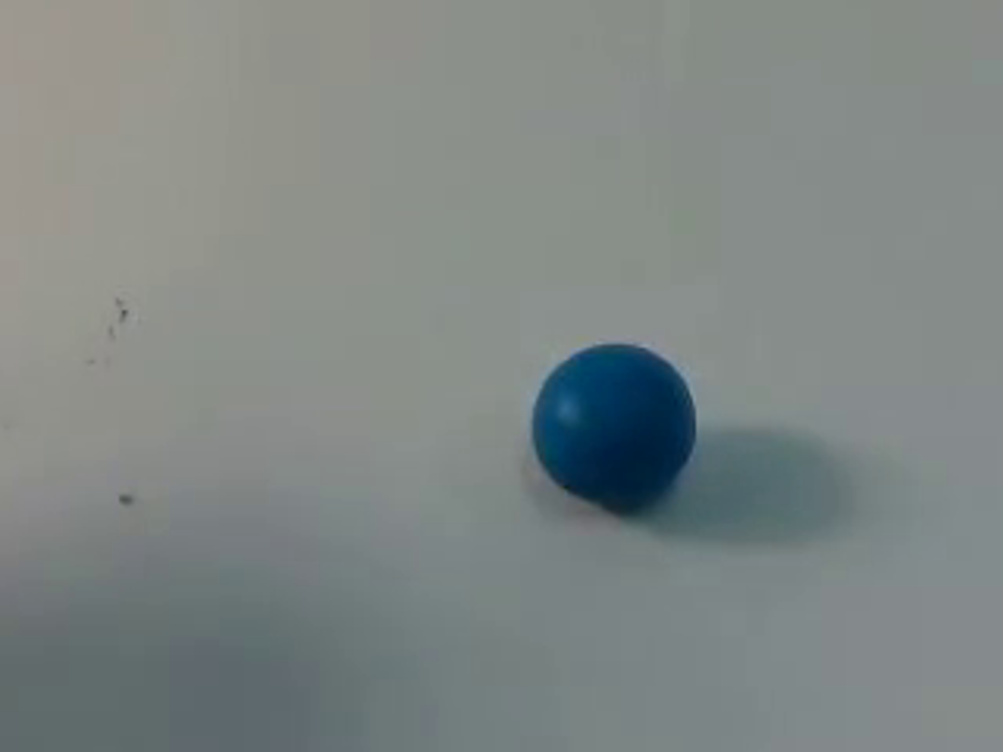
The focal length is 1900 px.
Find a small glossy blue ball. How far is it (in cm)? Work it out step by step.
Position in the image: (615, 421)
Opposite edges: (540, 388), (688, 462)
Span in pixels = sqrt((688 - 540)^2 + (462 - 388)^2) = 165 px
Real span: about 4.5 cm
Distance from the camera = focal length * real span / span in pixels = 1900 * 4.5 / 165 = 51.8 cm
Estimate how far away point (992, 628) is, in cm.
50.2
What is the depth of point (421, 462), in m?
0.552
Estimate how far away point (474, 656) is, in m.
0.504
